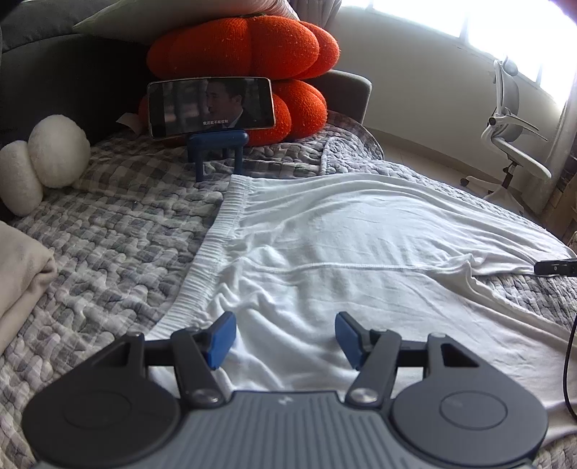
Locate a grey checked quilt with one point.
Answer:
(108, 235)

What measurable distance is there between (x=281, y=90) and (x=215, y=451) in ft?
1.585

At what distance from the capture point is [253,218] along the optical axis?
9.86 inches

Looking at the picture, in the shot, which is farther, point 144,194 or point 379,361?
point 144,194

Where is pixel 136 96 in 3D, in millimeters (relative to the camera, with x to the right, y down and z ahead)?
(-305, -324, 422)

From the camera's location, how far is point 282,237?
0.234 meters

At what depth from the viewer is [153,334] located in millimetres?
152

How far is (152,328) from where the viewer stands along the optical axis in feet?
0.555

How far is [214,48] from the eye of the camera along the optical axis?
0.949ft

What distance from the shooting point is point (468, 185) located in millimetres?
1588

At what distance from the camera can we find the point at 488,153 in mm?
1653

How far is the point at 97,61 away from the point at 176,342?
58.8 cm

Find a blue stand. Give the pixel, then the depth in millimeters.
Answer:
(217, 139), 289 millimeters

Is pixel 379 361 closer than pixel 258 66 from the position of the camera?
Yes

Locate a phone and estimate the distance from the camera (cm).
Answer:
(211, 106), 28.7 cm

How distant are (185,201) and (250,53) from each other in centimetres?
25.1

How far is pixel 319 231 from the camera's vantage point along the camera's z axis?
0.781 feet

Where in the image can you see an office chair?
(512, 144)

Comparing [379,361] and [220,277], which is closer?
[379,361]

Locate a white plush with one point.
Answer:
(43,159)

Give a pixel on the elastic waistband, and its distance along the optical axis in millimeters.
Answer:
(216, 231), 230 millimeters

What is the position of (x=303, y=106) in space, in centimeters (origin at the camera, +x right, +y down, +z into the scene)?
(3.2, -24.9, 40.2)

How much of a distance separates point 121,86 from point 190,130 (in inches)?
12.23
